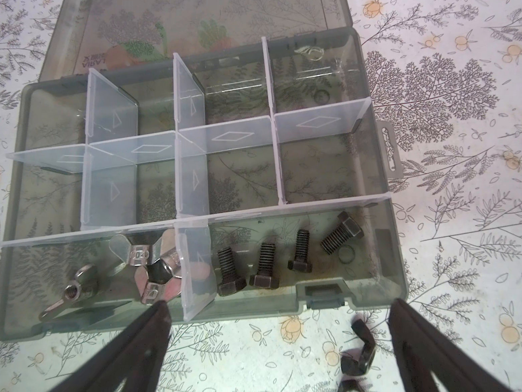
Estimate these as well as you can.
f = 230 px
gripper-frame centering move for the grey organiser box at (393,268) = 8.0 centimetres right and 3.1 centimetres down.
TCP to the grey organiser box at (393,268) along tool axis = 5.3 centimetres.
